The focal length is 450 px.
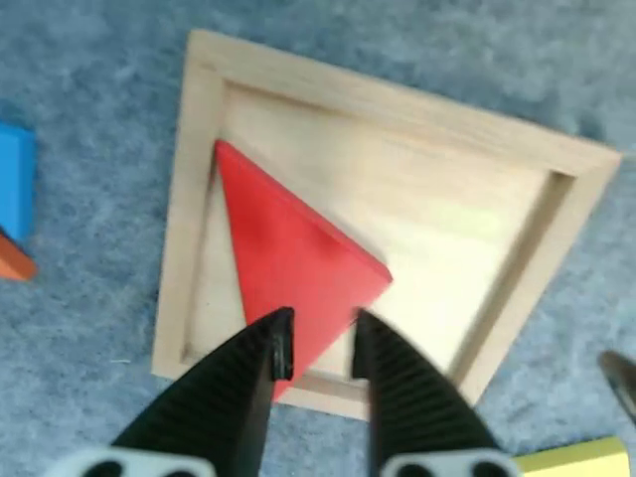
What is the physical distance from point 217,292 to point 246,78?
7.6cm

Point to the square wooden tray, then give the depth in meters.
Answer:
(202,119), 0.125 meters

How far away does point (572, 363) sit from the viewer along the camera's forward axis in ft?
0.56

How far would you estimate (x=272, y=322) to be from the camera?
0.379 ft

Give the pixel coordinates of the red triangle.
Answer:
[289, 267]

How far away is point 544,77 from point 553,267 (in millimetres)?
59

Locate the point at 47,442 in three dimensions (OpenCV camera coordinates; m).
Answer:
(-0.126, 0.091, 0.199)

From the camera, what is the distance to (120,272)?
0.16m

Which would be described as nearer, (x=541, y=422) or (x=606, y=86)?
(x=606, y=86)

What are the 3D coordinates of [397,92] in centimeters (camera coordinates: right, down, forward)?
(1.8, -3.9, 12.0)

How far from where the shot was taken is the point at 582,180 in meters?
0.13

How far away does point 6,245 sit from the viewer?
0.15 m

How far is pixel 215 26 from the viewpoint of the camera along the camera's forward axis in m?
0.12

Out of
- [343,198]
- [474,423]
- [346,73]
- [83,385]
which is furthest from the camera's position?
[83,385]

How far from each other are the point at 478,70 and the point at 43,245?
5.91 inches

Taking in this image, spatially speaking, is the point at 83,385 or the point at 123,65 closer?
the point at 123,65

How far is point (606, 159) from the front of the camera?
0.419ft

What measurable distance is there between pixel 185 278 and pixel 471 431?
0.333 feet

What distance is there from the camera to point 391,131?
0.432ft
